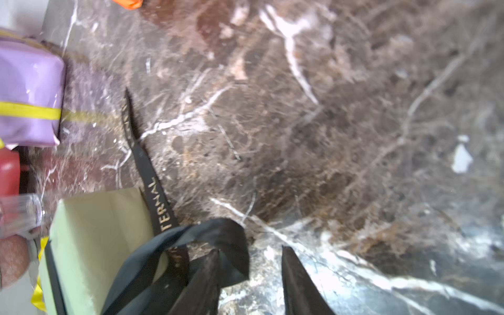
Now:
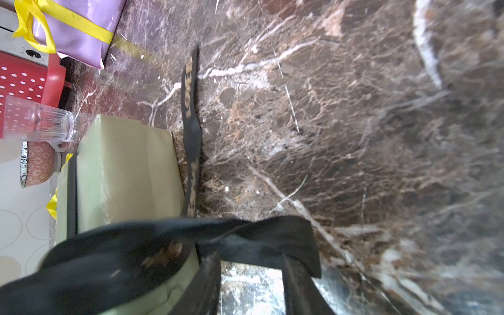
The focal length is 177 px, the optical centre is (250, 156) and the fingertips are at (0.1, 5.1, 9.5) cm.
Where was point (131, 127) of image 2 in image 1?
[96, 199]
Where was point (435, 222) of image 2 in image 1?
[344, 201]
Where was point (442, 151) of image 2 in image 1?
[332, 148]
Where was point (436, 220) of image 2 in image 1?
[343, 199]
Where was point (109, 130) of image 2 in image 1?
[74, 211]
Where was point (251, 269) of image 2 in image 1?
[237, 287]
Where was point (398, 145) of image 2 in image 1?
[305, 151]
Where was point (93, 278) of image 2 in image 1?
out of view
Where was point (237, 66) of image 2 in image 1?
[178, 116]
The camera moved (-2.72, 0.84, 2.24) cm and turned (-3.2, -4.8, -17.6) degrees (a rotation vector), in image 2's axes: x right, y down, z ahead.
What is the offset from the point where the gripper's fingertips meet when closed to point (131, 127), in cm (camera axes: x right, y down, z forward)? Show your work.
In image 1: (96, 199)
Lens distortion: small, but non-square pixels can throw off triangulation
Estimated depth ≈ 15.4 cm
Right of the camera ≈ -10.4 cm
Down from the camera ≈ -2.3 cm
From the fingertips = (right, down, depth) - fingertips = (-10.4, -2.3, 15.4) - (0.1, 5.1, 9.5) = (-10.5, -7.4, 5.9) cm
Would closing now pinch that exact spot? no
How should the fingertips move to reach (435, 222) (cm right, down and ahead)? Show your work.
In image 1: (344, 201)
Lens distortion: small
Corrected for the turn = (344, 201) rotated by (3.2, 4.8, 17.6) degrees = (344, 222)
Parallax in x = 344 - 435 = -91 px
Pixels from centre = 344 - 250 = 94 px
Depth = (focal length · move right - pixels from centre · move ahead) / parallax = (177 · (-2.72) - 94 · 2.24) / (-91) = (-481.44 - 210.56) / (-91) = -692 / (-91) = 7.6 cm
Right of the camera = (x - centre x) · depth / focal length = (435 - 250) · 7.6 / 177 = 7.9 cm
Down from the camera = (y - centre y) · depth / focal length = (222 - 156) · 7.6 / 177 = 2.8 cm
From the fingertips = (right, down, depth) - fingertips = (7.9, 2.8, 7.6) - (0.1, 5.1, 9.5) = (7.8, -2.3, -1.9) cm
Would closing now pinch that exact spot? no
